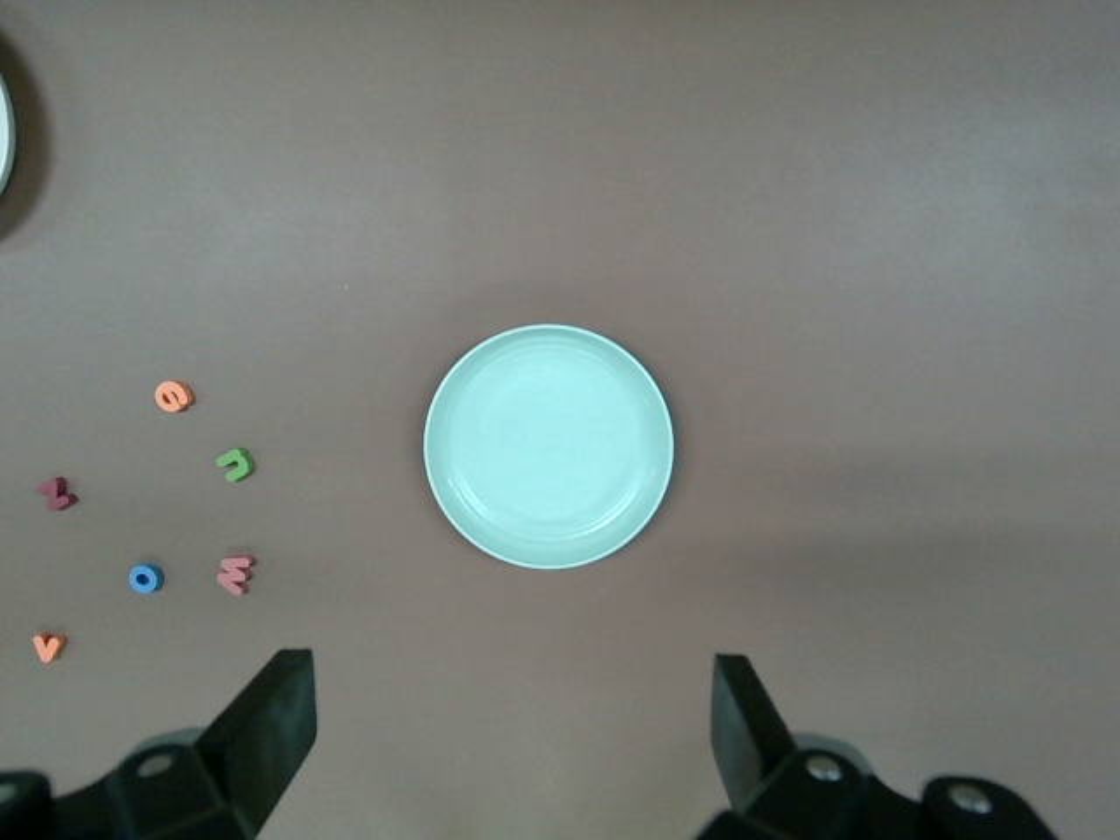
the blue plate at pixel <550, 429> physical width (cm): 19.8
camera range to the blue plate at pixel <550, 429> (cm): 55.7
